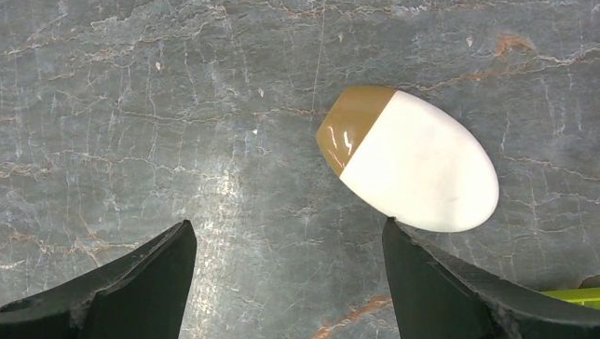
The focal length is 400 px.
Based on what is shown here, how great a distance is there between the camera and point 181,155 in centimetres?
25.6

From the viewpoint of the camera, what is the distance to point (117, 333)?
81 mm

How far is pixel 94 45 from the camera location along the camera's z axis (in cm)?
27.2

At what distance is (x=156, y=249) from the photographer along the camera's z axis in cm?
10.9

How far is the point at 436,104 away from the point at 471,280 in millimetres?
159

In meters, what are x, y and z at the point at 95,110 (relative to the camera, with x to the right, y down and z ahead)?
(-0.138, -0.040, 0.269)

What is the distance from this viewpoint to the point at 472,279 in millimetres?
89

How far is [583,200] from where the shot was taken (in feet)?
0.70

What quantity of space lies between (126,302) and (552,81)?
0.23 meters

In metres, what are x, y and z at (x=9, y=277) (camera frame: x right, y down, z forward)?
(-0.203, 0.076, 0.273)

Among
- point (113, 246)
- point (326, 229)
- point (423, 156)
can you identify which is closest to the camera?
point (423, 156)

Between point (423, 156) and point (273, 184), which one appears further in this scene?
point (273, 184)

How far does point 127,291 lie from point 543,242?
213mm

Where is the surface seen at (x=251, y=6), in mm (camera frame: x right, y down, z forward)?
(-31, -102, 254)

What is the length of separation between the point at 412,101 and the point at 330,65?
0.186ft

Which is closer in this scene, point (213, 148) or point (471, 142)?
point (471, 142)

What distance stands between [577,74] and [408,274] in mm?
175

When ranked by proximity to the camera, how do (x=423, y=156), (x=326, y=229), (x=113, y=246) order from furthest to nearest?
(x=113, y=246)
(x=326, y=229)
(x=423, y=156)

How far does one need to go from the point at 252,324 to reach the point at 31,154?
7.63 inches

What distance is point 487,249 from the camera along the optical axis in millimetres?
220

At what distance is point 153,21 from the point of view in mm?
265

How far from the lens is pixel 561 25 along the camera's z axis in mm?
222

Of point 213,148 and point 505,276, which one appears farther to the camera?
point 213,148
